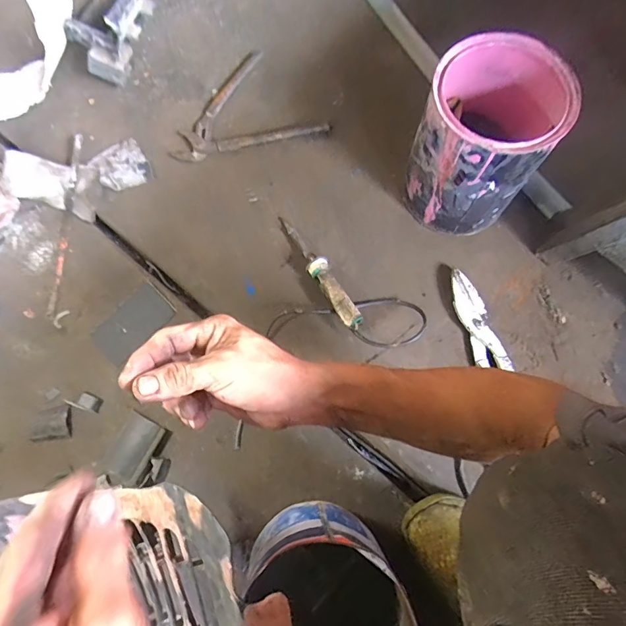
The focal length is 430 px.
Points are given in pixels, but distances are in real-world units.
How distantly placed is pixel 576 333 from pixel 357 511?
39.4 centimetres

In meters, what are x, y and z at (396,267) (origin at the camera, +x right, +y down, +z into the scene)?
(0.123, -0.067, 0.638)

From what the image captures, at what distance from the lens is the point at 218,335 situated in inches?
12.27

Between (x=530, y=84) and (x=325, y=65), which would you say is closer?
(x=530, y=84)

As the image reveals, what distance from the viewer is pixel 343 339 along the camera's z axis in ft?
2.012

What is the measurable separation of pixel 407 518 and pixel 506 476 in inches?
13.69

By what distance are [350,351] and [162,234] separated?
336mm

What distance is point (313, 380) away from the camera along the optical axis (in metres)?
0.312

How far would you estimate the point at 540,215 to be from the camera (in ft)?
2.093

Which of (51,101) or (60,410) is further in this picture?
(51,101)

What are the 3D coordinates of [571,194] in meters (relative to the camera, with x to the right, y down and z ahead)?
(0.630, -0.288, 1.054)

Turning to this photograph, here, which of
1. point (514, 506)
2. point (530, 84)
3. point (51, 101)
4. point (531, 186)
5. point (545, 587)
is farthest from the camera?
point (51, 101)

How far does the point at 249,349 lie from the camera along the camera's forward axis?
303 mm

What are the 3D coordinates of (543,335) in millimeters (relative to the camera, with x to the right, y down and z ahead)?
(325, 32, 611)

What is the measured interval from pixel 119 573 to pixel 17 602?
0.127ft

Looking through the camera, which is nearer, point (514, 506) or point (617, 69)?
point (514, 506)

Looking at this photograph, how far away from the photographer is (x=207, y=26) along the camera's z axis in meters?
0.766

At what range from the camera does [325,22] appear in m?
0.762

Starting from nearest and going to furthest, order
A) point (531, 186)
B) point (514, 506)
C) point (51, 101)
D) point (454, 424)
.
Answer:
point (514, 506) → point (454, 424) → point (531, 186) → point (51, 101)

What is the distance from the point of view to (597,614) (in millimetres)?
152

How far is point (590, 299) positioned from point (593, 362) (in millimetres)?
90

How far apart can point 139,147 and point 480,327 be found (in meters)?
0.599

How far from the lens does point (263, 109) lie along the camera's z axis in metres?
0.716
